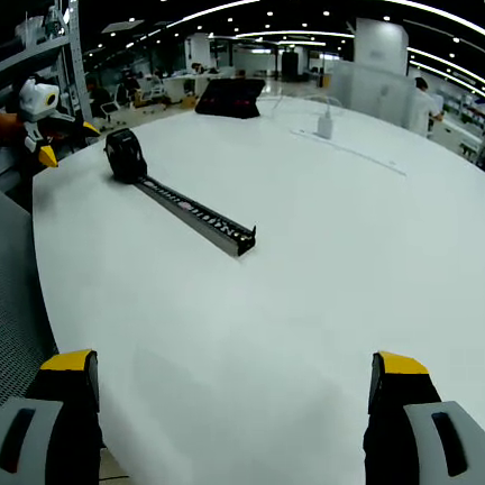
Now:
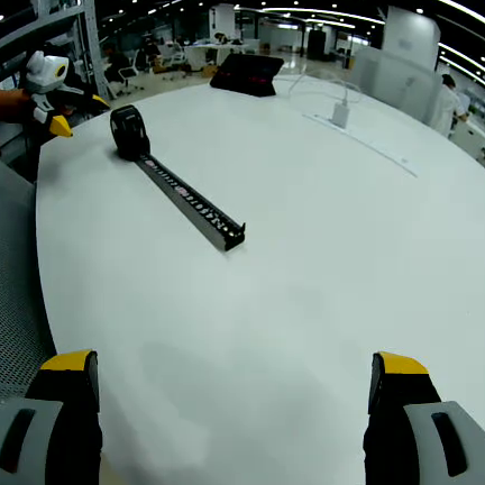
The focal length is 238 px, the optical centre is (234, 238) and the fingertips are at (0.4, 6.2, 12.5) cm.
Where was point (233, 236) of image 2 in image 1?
[245, 240]
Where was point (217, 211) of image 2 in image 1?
[224, 220]
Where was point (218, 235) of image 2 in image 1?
[229, 241]
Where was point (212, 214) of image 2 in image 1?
[220, 223]
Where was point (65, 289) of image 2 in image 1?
[69, 302]
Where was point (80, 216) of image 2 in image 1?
[81, 235]
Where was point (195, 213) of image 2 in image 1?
[202, 224]
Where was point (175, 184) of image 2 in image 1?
[178, 200]
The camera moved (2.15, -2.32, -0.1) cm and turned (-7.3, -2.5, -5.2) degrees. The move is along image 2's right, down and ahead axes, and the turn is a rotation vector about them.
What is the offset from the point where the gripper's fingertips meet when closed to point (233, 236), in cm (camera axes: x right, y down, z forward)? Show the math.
Same point in image 1: (245, 240)
Lens distortion: small
With the camera's turn undone = (245, 240) rotated by (7.3, 2.5, 5.2) degrees = (257, 211)
Disparity in y = 211 - 236 = -25 px
Pixels from centre = 211 - 238 = -27 px
Depth = (focal length * move down - pixels from centre * move ahead) / disparity = (238 * (-2.32) - (-27) * (-0.1)) / (-25) = (-552.16 - 2.7) / (-25) = -554.86 / (-25) = 22.2 cm
Right of the camera = (x - centre x) * depth / focal length = (233 - 234) * 22.2 / 238 = -0.1 cm
Down from the camera = (y - centre y) * depth / focal length = (236 - 238) * 22.2 / 238 = -0.2 cm
From the fingertips = (right, down, depth) - fingertips = (-0.1, -0.2, 22.2) - (0.4, 6.2, 12.5) = (-0.5, -6.4, 9.7) cm
Between the fingers? no
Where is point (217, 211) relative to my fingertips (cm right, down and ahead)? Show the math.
Same point in image 1: (224, 220)
Lens distortion: small
With the camera's turn undone = (224, 220) rotated by (7.3, 2.5, 5.2) degrees = (237, 189)
Disparity in y = 189 - 211 = -22 px
Pixels from centre = 189 - 238 = -49 px
Depth = (focal length * move down - pixels from centre * move ahead) / disparity = (238 * (-2.32) - (-49) * (-0.1)) / (-22) = (-552.16 - 4.9) / (-22) = -557.06 / (-22) = 25.3 cm
Right of the camera = (x - centre x) * depth / focal length = (217 - 234) * 25.3 / 238 = -1.8 cm
Down from the camera = (y - centre y) * depth / focal length = (211 - 238) * 25.3 / 238 = -2.9 cm
From the fingertips = (right, down, depth) - fingertips = (-1.8, -2.9, 25.3) - (0.4, 6.2, 12.5) = (-2.2, -9.1, 12.8) cm
Between the fingers? no
